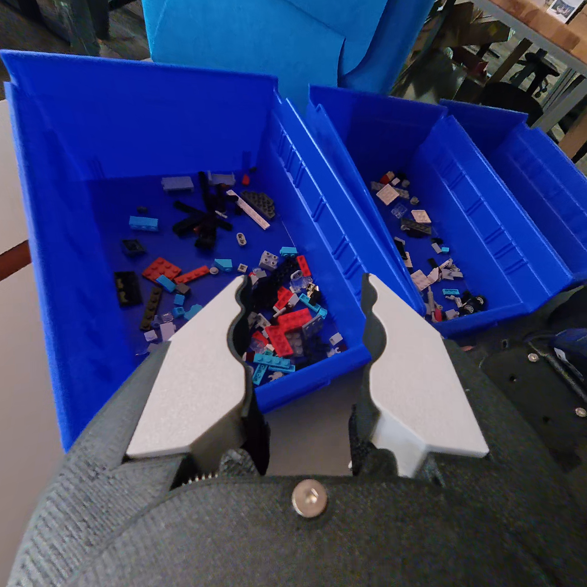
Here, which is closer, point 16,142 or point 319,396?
point 16,142

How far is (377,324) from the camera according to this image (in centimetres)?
9.8

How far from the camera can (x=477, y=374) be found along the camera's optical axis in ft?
0.248

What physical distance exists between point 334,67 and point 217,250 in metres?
0.247

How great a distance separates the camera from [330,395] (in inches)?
10.26

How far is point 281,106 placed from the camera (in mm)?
298

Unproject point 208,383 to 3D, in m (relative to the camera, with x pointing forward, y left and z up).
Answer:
(0.077, 0.023, -0.025)

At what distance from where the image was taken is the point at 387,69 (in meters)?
0.333

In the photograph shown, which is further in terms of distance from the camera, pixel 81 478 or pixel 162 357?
pixel 162 357

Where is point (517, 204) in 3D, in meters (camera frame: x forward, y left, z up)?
(0.317, -0.259, 0.101)

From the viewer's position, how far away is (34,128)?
0.711 ft

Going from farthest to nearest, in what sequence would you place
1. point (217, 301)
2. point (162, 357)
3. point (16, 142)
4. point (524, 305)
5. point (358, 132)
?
point (358, 132) → point (524, 305) → point (16, 142) → point (217, 301) → point (162, 357)

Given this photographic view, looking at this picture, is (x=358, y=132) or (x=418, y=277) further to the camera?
(x=358, y=132)

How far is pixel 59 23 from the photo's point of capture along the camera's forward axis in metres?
1.688

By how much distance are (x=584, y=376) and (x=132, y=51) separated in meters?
2.474

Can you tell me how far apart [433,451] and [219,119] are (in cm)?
34.6

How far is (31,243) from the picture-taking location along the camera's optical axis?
0.514 ft

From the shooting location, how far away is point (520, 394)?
0.177 m

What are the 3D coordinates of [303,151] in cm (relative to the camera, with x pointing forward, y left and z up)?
(28.2, -1.1, 13.7)

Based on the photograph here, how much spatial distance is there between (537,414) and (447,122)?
381 mm

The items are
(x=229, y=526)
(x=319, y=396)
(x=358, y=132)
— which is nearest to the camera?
(x=229, y=526)

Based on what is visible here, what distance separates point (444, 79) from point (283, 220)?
2775 millimetres

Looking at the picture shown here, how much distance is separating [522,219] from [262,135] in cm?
31.3
